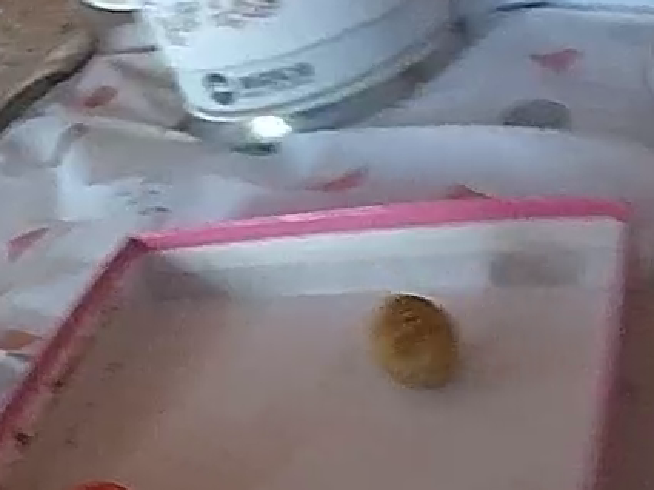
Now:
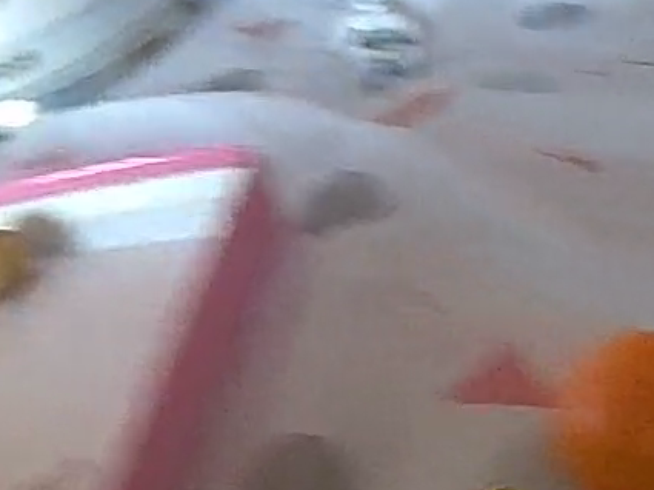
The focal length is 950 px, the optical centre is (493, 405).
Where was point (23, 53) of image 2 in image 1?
[293, 64]
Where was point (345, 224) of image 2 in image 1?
out of view
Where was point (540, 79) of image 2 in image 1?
out of view
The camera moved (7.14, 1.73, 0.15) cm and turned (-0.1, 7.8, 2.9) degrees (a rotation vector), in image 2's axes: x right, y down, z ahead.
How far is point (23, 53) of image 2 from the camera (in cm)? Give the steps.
Match in image 1: (293, 64)
Lens distortion: too large to triangulate
Estimated depth ≈ 38.5 cm
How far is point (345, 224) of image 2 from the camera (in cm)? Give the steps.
Match in image 1: out of view, so can't triangulate
Estimated depth ≈ 28.9 cm
